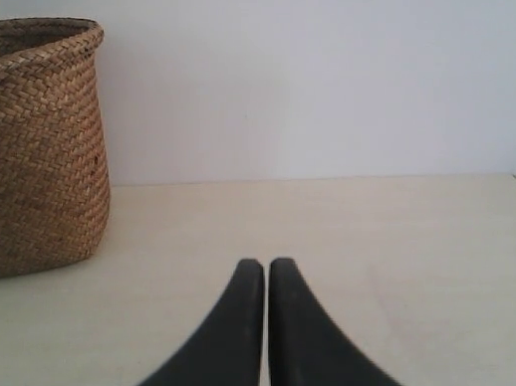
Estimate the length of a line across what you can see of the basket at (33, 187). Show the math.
Physical size ≈ 30.3 cm
Edges: (32, 18), (32, 272)
Size in pixels = 272 − 18 = 254 px
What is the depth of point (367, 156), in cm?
69.0
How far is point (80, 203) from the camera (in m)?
0.513
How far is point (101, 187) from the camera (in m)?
0.546
